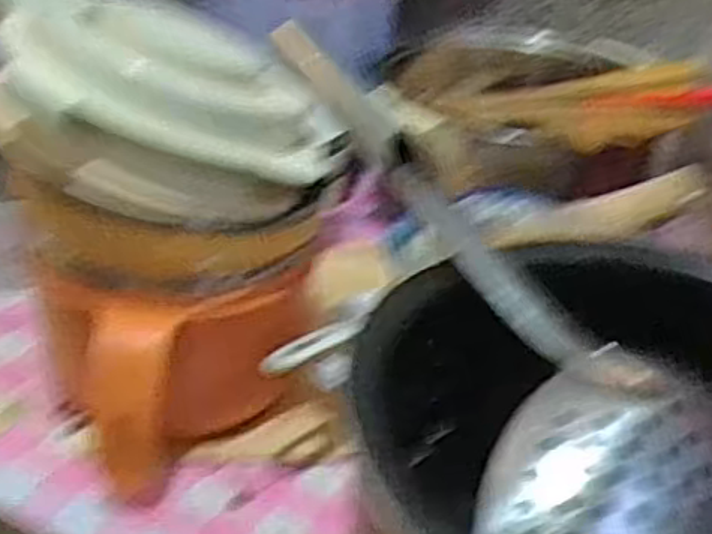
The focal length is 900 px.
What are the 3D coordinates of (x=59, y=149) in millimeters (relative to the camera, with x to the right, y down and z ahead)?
(-117, -46, 366)

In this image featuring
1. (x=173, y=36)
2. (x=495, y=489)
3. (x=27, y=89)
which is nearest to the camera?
(x=495, y=489)

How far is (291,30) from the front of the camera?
1.434 ft

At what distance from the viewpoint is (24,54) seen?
0.36 meters

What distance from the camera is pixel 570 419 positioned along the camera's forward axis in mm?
293

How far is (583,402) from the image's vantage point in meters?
0.30

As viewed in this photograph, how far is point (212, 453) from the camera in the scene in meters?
0.44

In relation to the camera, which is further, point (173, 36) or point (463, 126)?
point (463, 126)

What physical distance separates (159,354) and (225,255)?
0.05 m

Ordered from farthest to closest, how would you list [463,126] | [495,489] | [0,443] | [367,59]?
[367,59]
[463,126]
[0,443]
[495,489]

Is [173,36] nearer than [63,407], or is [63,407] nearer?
[173,36]

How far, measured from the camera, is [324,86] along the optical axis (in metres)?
0.42

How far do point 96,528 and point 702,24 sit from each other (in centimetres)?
62.8

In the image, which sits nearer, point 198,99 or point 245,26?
point 198,99

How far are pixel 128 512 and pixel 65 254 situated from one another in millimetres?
118

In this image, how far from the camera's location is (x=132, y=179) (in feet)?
1.19

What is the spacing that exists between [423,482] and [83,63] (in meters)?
0.22

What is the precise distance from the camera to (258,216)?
403 mm

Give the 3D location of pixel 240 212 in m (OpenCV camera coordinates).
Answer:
(-0.050, -0.023, 0.397)

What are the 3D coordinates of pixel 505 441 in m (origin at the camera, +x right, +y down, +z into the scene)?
(0.050, 0.058, 0.294)

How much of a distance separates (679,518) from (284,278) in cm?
22.4

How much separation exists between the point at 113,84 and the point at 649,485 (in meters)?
0.24

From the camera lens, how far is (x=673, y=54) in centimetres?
76.7
